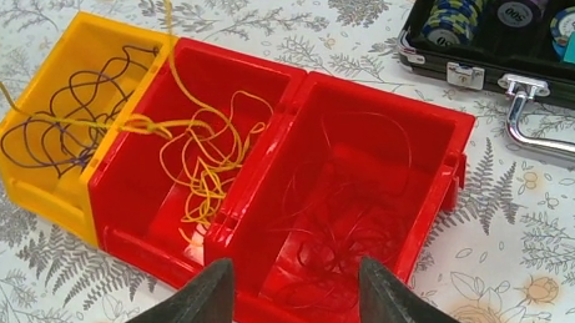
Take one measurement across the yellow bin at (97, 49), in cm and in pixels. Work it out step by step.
True size ~ 18.1 cm
Edge pixels: (35, 213), (111, 20)
Size in pixels = sqrt((111 - 35)**2 + (213 - 20)**2) = 207 px
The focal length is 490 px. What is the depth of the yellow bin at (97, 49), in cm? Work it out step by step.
Distance from the camera = focal length * true size / size in pixels = 490 * 18.1 / 207 = 42.8 cm
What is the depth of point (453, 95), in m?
0.399
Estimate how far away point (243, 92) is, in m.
0.404
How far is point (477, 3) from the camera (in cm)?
37.8
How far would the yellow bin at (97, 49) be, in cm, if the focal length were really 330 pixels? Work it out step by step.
Distance from the camera = focal length * true size / size in pixels = 330 * 18.1 / 207 = 28.9 cm
